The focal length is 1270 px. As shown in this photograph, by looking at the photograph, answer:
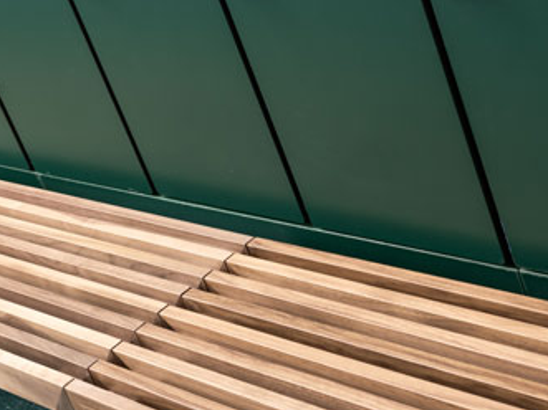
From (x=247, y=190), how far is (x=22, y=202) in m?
0.77

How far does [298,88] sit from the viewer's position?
2.40m

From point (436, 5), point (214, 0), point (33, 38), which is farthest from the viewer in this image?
point (33, 38)

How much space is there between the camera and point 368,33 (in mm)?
2192

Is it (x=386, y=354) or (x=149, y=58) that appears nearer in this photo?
(x=386, y=354)

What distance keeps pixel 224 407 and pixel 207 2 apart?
795 mm

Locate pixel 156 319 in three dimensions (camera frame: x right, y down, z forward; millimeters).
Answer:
(-235, 230, 2516)

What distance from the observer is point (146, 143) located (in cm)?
288

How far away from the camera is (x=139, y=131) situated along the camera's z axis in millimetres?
2878

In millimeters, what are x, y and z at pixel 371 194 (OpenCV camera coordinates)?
(184, -20, 2422)

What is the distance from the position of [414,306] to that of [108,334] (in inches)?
24.6

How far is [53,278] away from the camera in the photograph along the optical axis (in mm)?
2753

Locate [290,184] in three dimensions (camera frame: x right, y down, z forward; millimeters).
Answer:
(33, -42, 2589)

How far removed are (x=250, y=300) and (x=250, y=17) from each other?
0.55 meters

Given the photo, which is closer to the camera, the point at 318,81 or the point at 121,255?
the point at 318,81

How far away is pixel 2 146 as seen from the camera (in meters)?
3.41

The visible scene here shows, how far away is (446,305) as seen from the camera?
228cm

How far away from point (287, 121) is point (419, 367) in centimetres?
60

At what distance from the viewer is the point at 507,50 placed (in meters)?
1.99

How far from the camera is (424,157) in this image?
2266 millimetres

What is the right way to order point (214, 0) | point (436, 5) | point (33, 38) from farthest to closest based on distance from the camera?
point (33, 38)
point (214, 0)
point (436, 5)

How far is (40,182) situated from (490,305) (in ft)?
4.99
